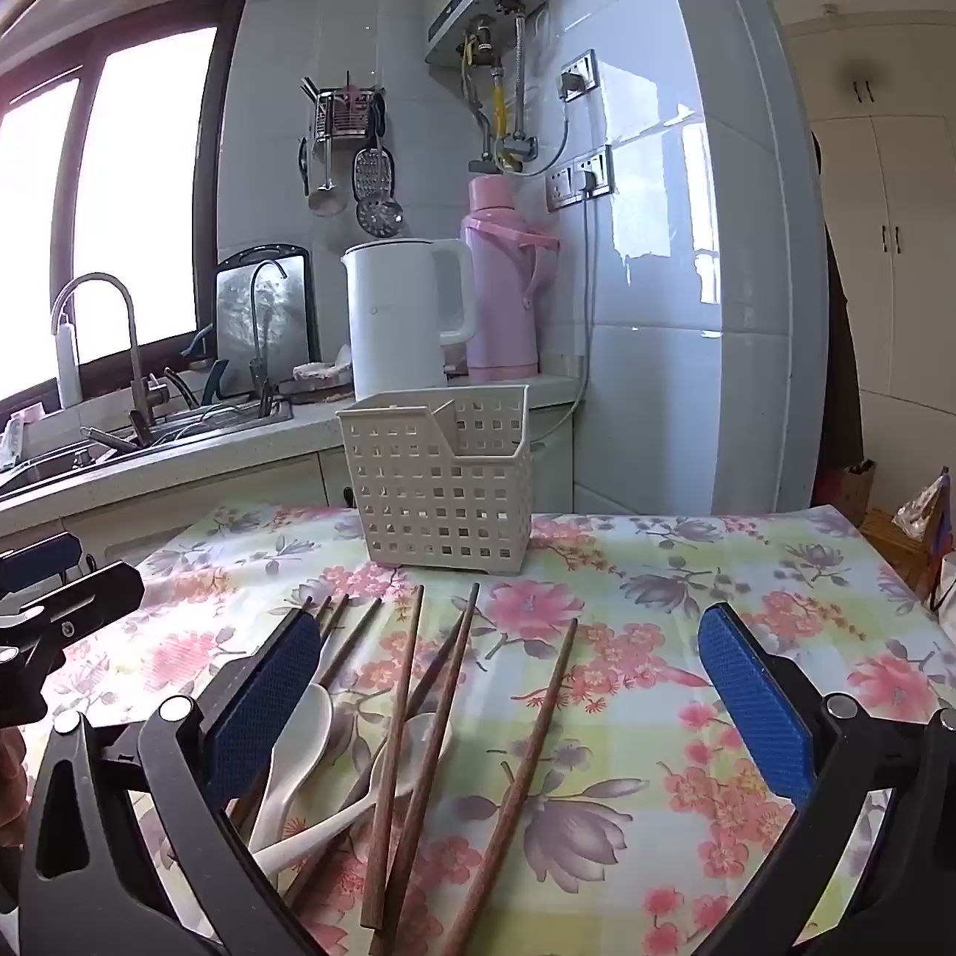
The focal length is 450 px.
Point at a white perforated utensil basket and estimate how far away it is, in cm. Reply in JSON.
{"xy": [440, 462], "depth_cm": 35.2}
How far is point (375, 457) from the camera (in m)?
0.36
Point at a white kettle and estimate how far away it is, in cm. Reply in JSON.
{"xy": [396, 276], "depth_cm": 60.2}
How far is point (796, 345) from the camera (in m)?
0.59
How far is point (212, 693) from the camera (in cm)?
6.7
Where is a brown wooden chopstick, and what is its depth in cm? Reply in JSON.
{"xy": [526, 771], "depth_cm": 20.2}
